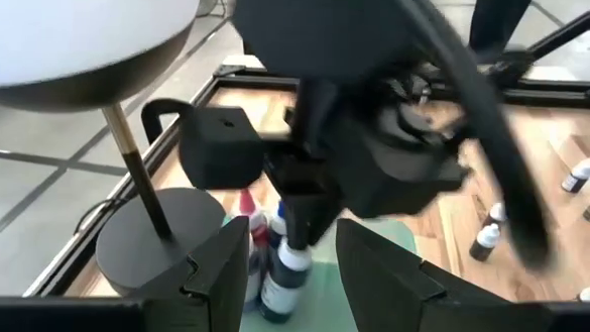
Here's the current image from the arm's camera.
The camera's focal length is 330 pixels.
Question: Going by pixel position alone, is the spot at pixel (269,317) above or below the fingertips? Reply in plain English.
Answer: The spot at pixel (269,317) appears below the fingertips in the shot.

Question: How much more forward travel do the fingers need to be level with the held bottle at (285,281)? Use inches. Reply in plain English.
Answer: About 5 in, forward only.

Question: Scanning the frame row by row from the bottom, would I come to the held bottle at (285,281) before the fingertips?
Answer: Yes.

